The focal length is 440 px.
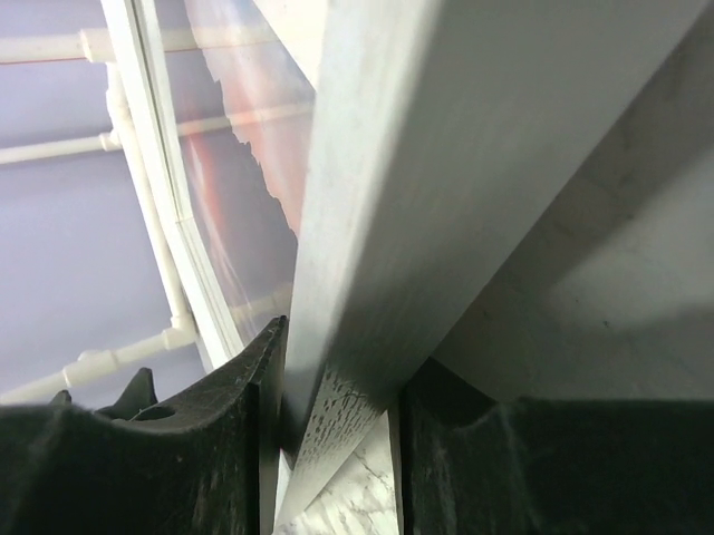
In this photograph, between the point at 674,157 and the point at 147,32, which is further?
the point at 147,32

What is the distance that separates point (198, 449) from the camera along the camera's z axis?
0.209 feet

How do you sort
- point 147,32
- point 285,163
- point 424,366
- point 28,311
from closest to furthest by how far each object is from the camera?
point 424,366 < point 285,163 < point 147,32 < point 28,311

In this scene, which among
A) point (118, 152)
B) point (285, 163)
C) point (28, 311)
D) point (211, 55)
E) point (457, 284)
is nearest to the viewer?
point (457, 284)

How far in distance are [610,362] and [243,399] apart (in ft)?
0.235

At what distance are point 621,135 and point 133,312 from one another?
33.74 inches

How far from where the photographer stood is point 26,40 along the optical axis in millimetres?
435

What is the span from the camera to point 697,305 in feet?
0.219

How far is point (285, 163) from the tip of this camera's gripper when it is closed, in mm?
73

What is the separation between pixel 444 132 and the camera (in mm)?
43

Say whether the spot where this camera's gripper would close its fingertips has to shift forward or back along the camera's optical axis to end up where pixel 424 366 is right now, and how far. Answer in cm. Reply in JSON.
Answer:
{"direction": "back", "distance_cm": 4.8}

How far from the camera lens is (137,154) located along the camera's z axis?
2.132ft

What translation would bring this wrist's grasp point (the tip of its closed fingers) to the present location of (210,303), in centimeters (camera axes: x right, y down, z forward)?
(-12.7, 1.0, 23.8)

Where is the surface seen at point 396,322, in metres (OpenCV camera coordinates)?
(0.006, 0.009, 0.074)

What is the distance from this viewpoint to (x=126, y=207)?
822 millimetres

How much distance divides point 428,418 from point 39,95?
81.7 cm

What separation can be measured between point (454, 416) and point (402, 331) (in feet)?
0.056

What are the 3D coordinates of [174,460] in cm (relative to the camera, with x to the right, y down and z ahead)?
(-2.4, 2.5, 5.6)

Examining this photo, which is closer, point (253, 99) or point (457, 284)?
point (457, 284)

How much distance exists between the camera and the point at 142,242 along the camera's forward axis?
820mm

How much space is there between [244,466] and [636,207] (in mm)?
86

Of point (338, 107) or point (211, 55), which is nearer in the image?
point (338, 107)

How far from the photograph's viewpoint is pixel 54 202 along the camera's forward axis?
77.6cm

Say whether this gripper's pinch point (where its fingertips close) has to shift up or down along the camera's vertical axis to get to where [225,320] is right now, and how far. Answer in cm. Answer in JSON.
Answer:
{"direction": "down", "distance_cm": 2.4}

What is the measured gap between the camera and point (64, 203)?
78.2 cm

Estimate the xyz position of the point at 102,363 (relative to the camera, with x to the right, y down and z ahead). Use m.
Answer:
(-0.377, 0.136, 0.631)

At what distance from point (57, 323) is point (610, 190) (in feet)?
2.875
